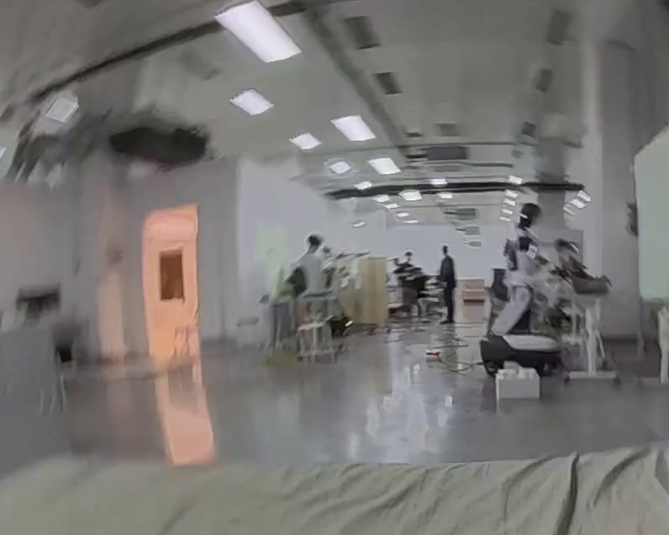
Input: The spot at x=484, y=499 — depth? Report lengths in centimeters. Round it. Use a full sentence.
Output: Along the camera's viewing axis, the spot at x=484, y=499 is 61 cm out.
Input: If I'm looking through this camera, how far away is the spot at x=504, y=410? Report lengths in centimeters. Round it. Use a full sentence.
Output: The estimated depth of the spot at x=504, y=410 from the camera is 231 cm.
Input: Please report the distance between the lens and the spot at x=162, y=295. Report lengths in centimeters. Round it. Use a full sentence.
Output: The spot at x=162, y=295 has a depth from the camera of 706 cm.
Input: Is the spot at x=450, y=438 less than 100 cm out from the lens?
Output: Nope.
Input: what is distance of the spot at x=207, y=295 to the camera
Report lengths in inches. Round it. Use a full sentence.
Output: The distance from the camera to the spot at x=207, y=295 is 269 in.
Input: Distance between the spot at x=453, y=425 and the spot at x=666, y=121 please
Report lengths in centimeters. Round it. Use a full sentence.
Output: The real-world distance between the spot at x=453, y=425 and the spot at x=666, y=121 is approximately 326 cm.
